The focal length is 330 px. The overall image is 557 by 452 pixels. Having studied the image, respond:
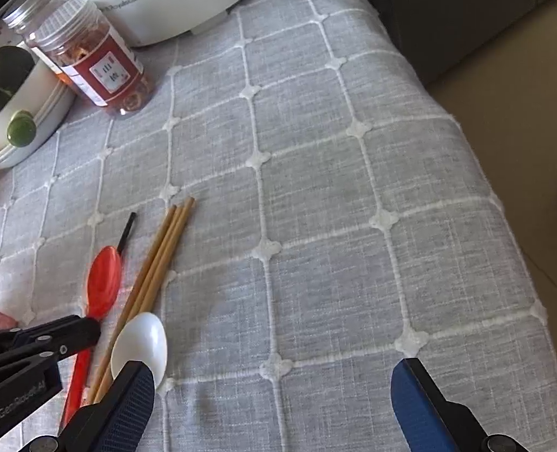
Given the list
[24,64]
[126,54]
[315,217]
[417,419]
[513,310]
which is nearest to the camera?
[417,419]

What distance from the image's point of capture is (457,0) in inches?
19.58

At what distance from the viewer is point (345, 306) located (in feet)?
0.68

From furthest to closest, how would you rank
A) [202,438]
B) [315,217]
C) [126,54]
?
1. [126,54]
2. [315,217]
3. [202,438]

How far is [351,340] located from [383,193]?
88 millimetres

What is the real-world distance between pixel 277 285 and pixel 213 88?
0.19 m

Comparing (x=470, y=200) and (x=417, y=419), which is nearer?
(x=417, y=419)

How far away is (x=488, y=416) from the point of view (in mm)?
152

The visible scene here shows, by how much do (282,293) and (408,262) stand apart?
0.237 feet

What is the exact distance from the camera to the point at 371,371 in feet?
0.60

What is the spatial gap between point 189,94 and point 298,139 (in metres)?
0.13

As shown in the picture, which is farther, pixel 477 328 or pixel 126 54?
pixel 126 54

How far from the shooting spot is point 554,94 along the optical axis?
1.833ft

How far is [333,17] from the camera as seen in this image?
0.32m

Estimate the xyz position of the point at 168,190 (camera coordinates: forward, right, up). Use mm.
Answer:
(291, -82, 27)

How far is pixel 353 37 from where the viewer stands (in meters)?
0.30

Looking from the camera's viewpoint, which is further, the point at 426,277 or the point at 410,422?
the point at 426,277

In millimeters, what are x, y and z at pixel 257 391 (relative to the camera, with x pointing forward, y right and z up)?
(199, -11, -88)

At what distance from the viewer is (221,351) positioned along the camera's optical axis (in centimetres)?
21.9

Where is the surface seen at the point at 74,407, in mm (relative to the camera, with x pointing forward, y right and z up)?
(219, -135, -118)

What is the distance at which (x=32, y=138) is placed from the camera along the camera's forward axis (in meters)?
0.33

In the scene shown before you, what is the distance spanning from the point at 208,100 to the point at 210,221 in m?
0.12

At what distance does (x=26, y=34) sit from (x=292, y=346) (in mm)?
363
